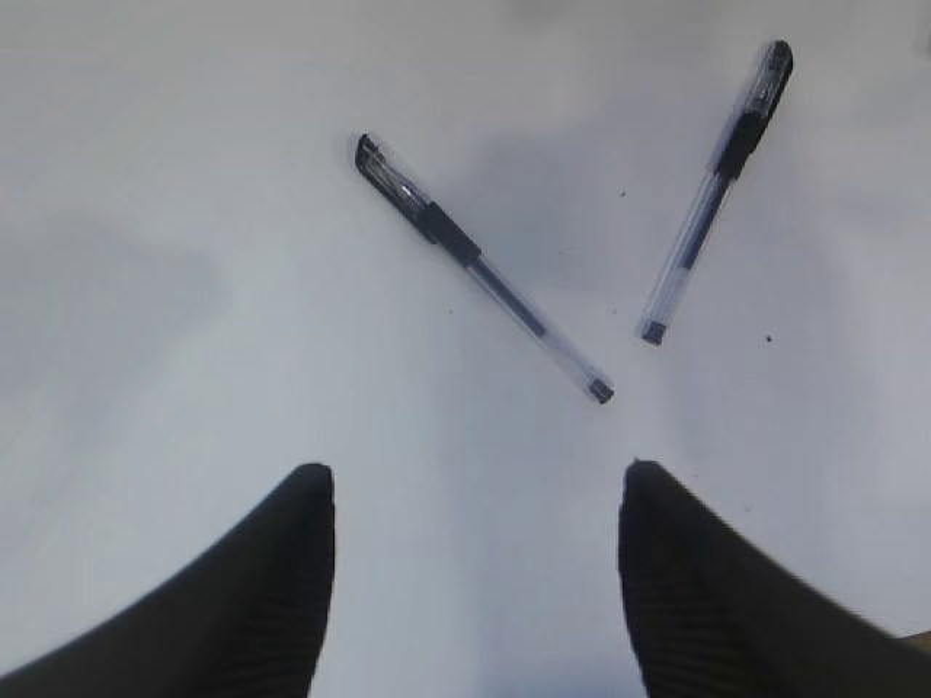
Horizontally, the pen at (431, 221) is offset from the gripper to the left.
